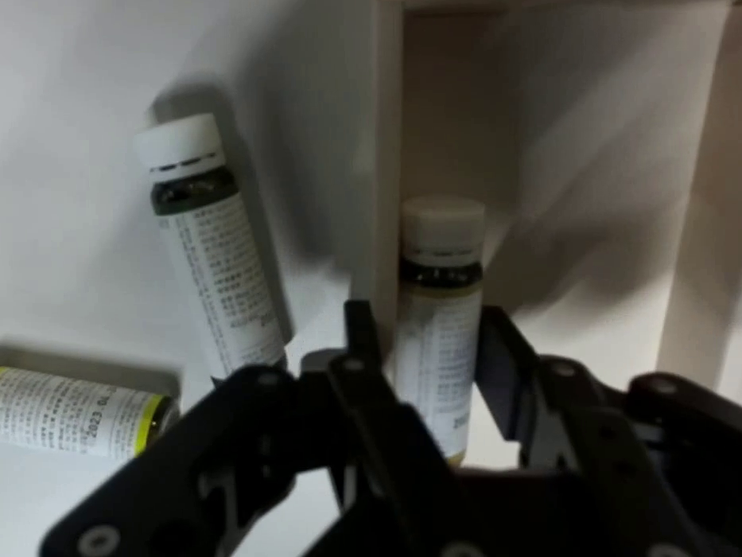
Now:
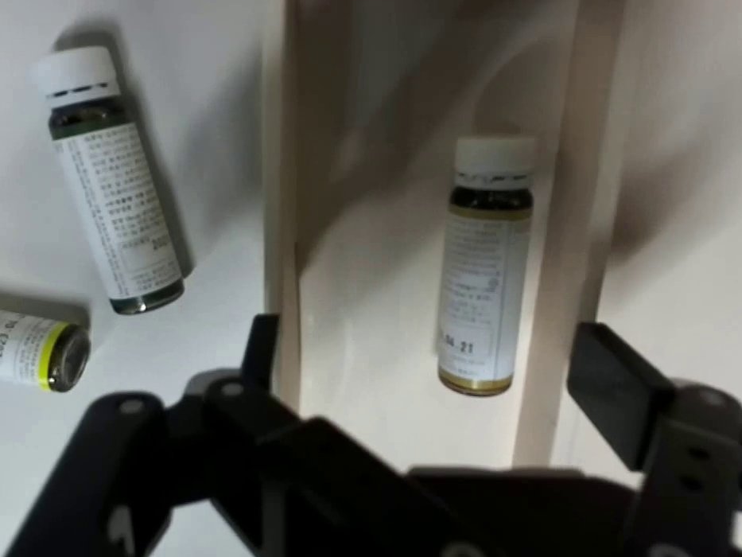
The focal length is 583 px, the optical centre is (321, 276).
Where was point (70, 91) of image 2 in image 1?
[178, 164]
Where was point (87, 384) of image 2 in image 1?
hidden
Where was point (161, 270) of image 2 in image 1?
[269, 347]
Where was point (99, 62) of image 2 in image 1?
[207, 131]
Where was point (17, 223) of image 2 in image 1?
[105, 291]
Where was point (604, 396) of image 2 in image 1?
on the gripper
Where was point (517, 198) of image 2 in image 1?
moved
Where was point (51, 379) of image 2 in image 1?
hidden
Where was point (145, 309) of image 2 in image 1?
hidden
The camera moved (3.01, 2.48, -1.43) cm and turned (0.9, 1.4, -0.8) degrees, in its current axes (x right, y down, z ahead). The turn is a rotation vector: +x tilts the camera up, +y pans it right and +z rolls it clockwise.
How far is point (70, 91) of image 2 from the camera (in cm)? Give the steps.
In image 1: (178, 164)
Lens distortion: small
With the camera's turn undone = (178, 164) rotated by (-0.9, -1.4, 0.8) degrees = (165, 171)
Shift in x = 165 − 70 = 95 px
Pixels from centre = 165 − 321 = -156 px
Depth = (focal length × move right − pixels from centre × move ahead) ÷ shift = (583 × 3.01 − (-156) × (-1.43)) ÷ 95 = (1754.83 − 223.08) ÷ 95 = 1531.75 ÷ 95 = 16.1 cm
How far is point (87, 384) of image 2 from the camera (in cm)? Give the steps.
In image 1: hidden, so can't triangulate
Estimated depth ≈ 21.7 cm
